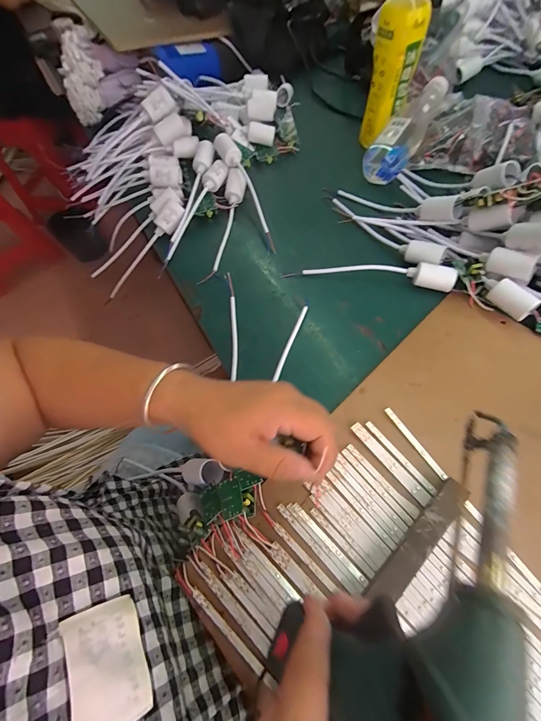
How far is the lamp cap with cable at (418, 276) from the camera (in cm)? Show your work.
Endpoints: (285, 274), (452, 290)
Actual size ≈ 21.2 cm
Size in the image = √((452 - 285)² + (290 - 274)²) = 168 px
Focal length ≈ 310 px
Depth = focal length × actual size / size in the image = 310 × 21.2 / 168 = 39.1 cm
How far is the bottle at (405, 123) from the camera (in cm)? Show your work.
Endpoints: (447, 81), (366, 181)
Actual size ≈ 19.9 cm
Size in the image = √((447 - 366)² + (181 - 81)²) = 129 px
Depth = focal length × actual size / size in the image = 310 × 19.9 / 129 = 47.8 cm
